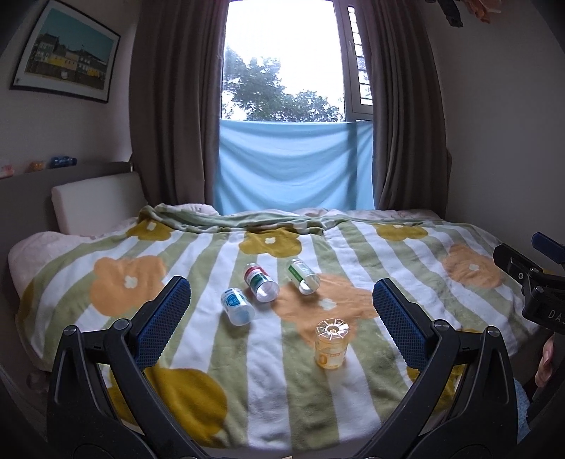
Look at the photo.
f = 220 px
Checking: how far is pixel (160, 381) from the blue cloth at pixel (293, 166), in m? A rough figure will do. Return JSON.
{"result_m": 1.34}

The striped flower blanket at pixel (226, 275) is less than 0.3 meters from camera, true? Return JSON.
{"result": false}

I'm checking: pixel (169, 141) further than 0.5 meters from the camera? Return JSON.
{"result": true}

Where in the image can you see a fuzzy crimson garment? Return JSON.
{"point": null}

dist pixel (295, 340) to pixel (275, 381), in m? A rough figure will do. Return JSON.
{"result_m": 0.11}

